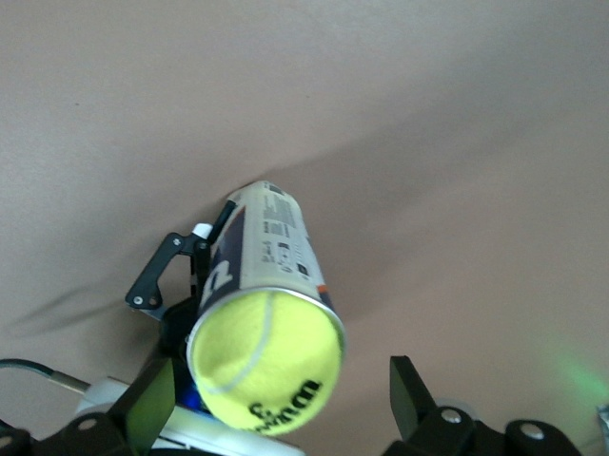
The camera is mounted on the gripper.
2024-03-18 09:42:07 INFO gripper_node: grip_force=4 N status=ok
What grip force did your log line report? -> 4 N
How far is the tennis ball @ x=266, y=359 from where the picture was taken? -> In this image, the depth of the tennis ball @ x=266, y=359 is roughly 15.1 centimetres.
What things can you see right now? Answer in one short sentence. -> I can see a tennis ball in a can, a black gripper holding the can, my own black fingers, a cable and a plain pale surface.
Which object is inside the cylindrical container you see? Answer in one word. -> Ball
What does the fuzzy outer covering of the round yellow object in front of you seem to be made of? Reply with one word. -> Felt
